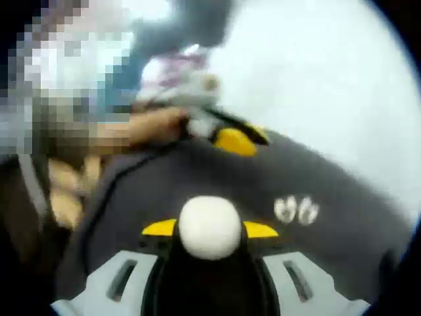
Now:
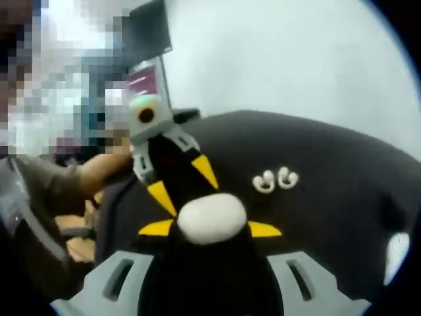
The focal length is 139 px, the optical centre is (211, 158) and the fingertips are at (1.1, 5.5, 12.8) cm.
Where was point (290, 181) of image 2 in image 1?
[308, 217]
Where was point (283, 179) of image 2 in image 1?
[303, 213]
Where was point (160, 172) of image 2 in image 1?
[184, 158]
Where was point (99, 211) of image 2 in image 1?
[102, 179]
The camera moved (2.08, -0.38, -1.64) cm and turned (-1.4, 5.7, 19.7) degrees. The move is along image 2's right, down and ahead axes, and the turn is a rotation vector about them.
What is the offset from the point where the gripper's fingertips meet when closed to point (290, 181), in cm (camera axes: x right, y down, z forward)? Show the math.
In image 1: (308, 217)
Lens distortion: too large to triangulate
Estimated depth ≈ 15.8 cm
Right of the camera ≈ 10.2 cm
Down from the camera ≈ 3.0 cm
From the fingertips = (right, down, depth) - fingertips = (10.2, 3.0, 15.8) - (1.1, 5.5, 12.8) = (9.1, -2.5, 3.0) cm
Would the fingertips close on that exact spot? no
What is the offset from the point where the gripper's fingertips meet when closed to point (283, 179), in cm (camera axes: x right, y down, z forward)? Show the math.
In image 1: (303, 213)
Lens distortion: too large to triangulate
Estimated depth ≈ 16.0 cm
Right of the camera ≈ 9.3 cm
Down from the camera ≈ 2.7 cm
From the fingertips = (right, down, depth) - fingertips = (9.3, 2.7, 16.0) - (1.1, 5.5, 12.8) = (8.2, -2.8, 3.2) cm
Would the fingertips close on that exact spot? no
